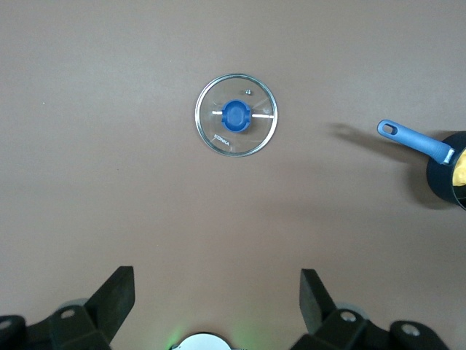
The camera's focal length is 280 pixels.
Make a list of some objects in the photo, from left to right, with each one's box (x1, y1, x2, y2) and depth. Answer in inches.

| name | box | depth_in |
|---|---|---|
| glass pot lid | [195, 74, 277, 157] | 21.3 |
| blue saucepan | [377, 120, 466, 210] | 20.9 |

